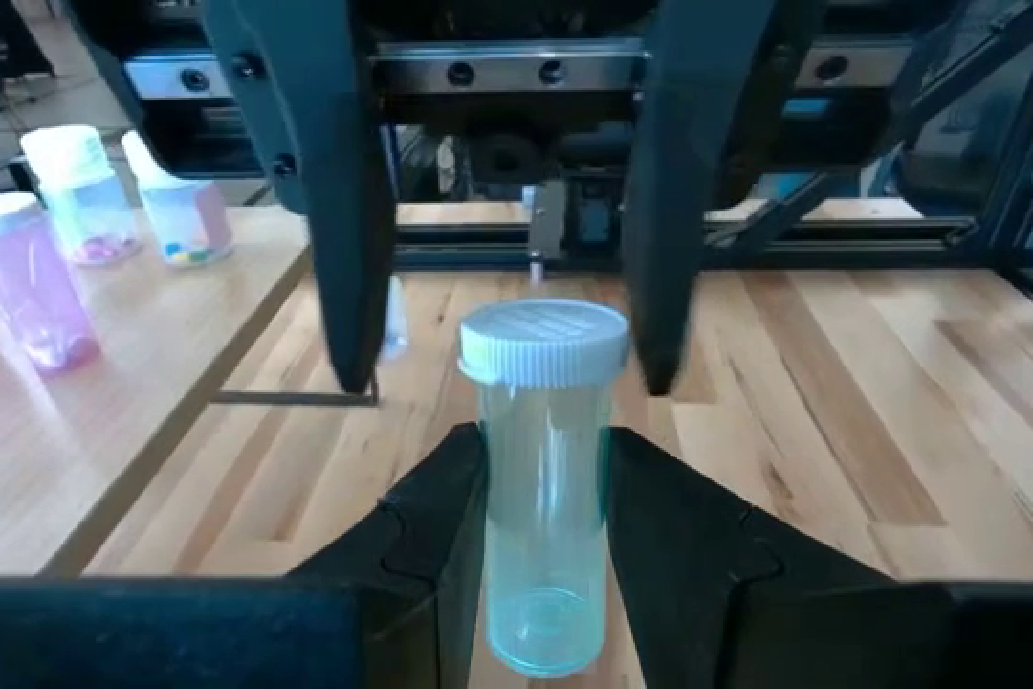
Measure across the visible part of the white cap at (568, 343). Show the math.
Actual span: about 2.7 cm
Edges: (460, 343), (628, 343)
Apparent span = 628 - 460 = 168 px
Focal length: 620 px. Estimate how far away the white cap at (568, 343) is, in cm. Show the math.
Distance = focal length * actual span / apparent span = 620 * 2.7 / 168 = 10.0 cm
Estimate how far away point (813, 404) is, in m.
0.410
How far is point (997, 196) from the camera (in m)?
0.525
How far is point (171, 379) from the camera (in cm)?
22.3
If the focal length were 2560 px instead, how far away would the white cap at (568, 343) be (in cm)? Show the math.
Distance = focal length * actual span / apparent span = 2560 * 2.7 / 168 = 41.1 cm
